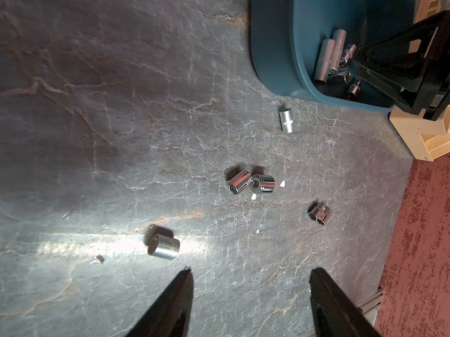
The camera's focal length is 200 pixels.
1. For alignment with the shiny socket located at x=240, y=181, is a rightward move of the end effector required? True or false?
false
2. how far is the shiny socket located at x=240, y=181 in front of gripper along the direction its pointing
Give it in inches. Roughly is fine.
The shiny socket located at x=240, y=181: 4 inches.
